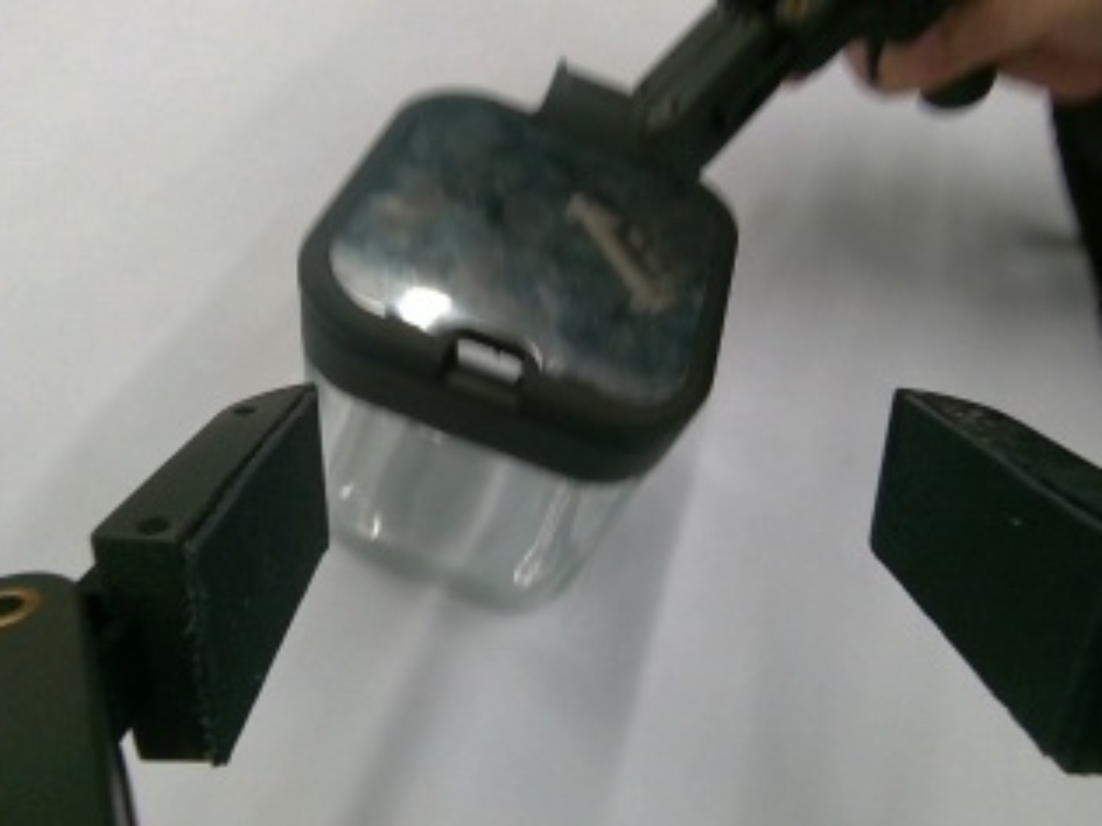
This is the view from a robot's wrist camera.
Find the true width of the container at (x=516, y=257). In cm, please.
6.8 cm.
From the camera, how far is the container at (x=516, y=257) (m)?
0.138 m.
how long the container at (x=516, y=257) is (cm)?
10.8 cm.
